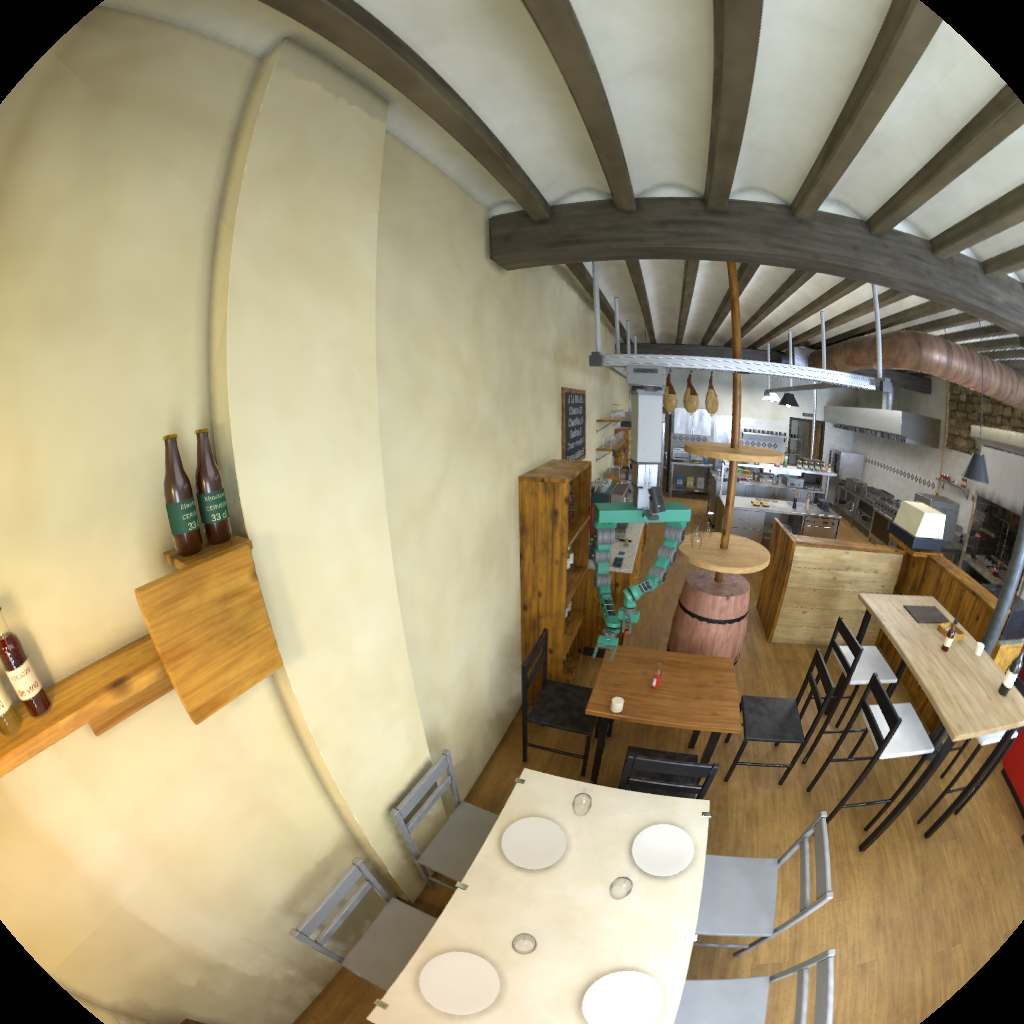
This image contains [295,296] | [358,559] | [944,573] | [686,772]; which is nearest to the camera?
[295,296]

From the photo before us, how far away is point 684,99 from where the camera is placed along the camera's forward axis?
659 mm

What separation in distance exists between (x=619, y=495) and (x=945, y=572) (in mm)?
3220

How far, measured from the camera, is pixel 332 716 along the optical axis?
90.2 centimetres

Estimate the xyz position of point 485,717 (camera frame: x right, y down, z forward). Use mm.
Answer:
(-158, 1228, 2138)

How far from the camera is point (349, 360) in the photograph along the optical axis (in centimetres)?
89.1

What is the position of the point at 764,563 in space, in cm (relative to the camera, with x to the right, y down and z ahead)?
(159.3, 32.5, 212.6)

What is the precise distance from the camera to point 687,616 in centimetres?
245.6

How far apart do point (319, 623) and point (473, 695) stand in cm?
132.7

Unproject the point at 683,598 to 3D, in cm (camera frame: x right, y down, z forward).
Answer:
(119.7, 60.4, 253.4)

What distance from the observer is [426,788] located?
1.26m

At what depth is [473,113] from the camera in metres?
0.77

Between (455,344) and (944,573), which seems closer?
(455,344)

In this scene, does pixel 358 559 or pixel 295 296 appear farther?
pixel 358 559

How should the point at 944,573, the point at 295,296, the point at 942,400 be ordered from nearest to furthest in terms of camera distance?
the point at 295,296 → the point at 944,573 → the point at 942,400

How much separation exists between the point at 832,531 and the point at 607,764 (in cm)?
450.7

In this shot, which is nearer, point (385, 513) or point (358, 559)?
point (358, 559)

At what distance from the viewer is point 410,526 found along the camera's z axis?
1366 millimetres

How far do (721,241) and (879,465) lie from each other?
328.26 inches

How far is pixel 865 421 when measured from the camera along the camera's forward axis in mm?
5201

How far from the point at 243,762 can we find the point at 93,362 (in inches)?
37.41

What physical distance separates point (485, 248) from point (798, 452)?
11.84 m

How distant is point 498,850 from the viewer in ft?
3.38
